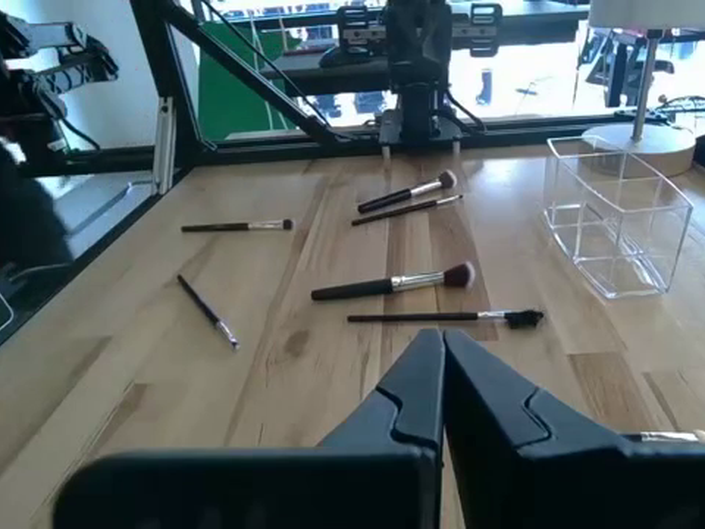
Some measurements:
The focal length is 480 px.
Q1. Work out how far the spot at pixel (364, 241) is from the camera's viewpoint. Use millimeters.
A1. approximately 500 mm

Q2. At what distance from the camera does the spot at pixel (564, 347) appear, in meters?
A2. approximately 0.327 m

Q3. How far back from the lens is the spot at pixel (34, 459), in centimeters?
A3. approximately 30.9 cm

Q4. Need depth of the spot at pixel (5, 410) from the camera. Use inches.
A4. approximately 13.8 in

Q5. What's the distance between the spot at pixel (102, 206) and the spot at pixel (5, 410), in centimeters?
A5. approximately 37.9 cm

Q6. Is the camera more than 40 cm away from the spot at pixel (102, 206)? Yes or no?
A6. yes

